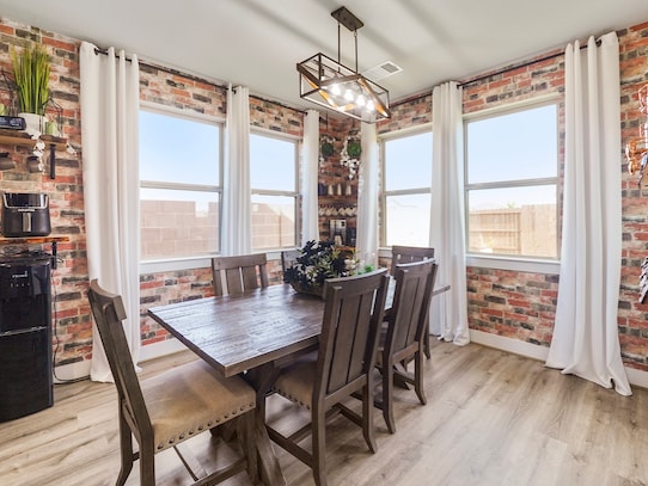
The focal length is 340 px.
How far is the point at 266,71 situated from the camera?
3.21 m

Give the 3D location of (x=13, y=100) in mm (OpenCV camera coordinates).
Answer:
(-2287, -1053, 2470)

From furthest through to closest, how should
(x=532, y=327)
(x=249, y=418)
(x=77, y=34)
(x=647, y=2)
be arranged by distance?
(x=532, y=327), (x=77, y=34), (x=647, y=2), (x=249, y=418)

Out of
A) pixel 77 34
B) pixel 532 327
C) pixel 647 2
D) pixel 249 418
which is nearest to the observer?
pixel 249 418

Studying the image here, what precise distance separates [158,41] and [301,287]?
2303 millimetres

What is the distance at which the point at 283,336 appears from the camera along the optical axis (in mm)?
1677

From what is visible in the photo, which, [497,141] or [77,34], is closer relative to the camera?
[77,34]

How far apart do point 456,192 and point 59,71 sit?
3.65 metres

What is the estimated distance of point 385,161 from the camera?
172 inches

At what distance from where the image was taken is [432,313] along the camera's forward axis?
3.74m

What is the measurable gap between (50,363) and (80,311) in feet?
1.74

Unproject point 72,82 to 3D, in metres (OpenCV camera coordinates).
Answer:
(-2.04, -1.30, 2.70)

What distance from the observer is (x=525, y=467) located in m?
1.84

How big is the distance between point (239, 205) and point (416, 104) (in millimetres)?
2360

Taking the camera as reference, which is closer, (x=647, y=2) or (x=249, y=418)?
(x=249, y=418)

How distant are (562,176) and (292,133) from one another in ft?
9.61

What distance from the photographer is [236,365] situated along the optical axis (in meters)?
1.36

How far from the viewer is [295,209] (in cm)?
442

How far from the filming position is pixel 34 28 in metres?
2.50

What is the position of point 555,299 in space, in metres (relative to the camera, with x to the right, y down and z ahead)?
(2.06, 0.49, 3.01)

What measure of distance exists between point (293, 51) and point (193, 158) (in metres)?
1.51

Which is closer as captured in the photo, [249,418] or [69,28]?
[249,418]

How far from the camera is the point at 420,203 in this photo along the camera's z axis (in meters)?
4.05
